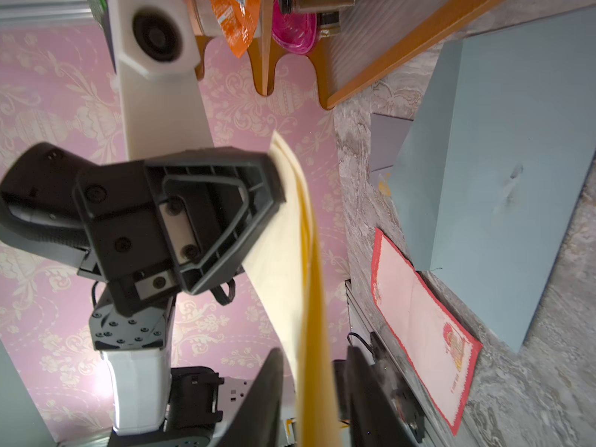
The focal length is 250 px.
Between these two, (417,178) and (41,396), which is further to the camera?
(41,396)

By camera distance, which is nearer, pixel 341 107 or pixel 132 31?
pixel 132 31

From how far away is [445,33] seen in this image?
0.194m

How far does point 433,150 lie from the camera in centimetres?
23.7

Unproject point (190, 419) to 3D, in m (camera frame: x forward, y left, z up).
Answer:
(0.367, 0.150, -0.257)

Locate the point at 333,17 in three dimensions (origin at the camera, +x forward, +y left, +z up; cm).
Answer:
(39.9, -5.9, 31.3)

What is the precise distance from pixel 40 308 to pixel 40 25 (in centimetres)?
63.2

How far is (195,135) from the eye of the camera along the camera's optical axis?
148 millimetres

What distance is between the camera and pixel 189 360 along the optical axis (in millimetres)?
787

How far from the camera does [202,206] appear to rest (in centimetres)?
12.6

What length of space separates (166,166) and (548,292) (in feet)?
0.838

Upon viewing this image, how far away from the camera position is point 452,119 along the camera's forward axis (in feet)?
0.752

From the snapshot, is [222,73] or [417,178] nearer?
[417,178]

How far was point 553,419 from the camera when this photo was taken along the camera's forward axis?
0.601 feet

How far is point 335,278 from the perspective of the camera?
801mm

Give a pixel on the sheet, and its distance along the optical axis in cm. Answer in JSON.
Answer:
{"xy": [295, 216], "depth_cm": 8.1}

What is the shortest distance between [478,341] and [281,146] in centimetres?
28.7

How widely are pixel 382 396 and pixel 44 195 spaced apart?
21.6cm
